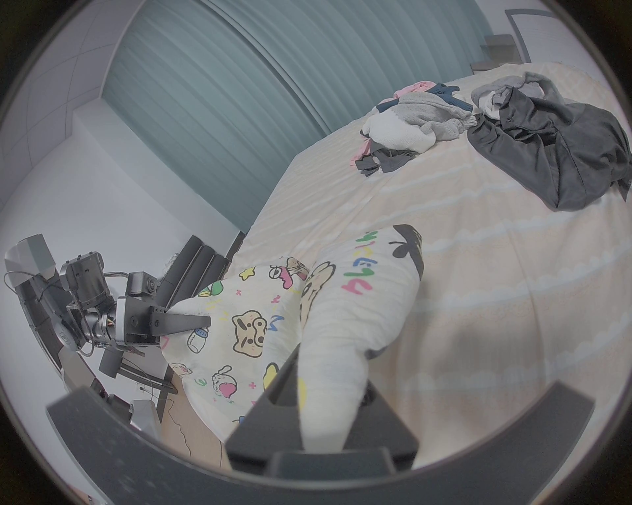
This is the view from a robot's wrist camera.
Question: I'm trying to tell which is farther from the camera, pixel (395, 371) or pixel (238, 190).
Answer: My answer is pixel (238, 190).

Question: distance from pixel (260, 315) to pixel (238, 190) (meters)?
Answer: My estimate is 1.959 m.

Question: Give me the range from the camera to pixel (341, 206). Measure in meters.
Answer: Looks like 0.366 m.

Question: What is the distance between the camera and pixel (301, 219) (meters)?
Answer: Around 0.456 m.

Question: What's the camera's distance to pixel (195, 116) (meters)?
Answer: Estimated at 1.106 m.

